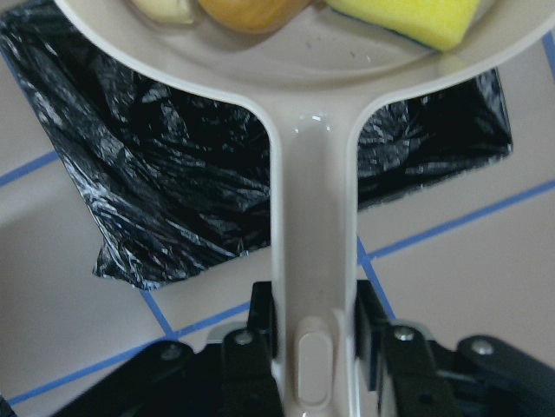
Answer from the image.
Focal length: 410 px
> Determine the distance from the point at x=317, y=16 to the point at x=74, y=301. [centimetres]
about 42.0 centimeters
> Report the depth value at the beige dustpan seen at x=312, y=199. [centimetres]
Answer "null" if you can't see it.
about 14.7 centimeters
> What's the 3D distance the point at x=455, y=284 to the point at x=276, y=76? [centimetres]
about 34.8 centimeters
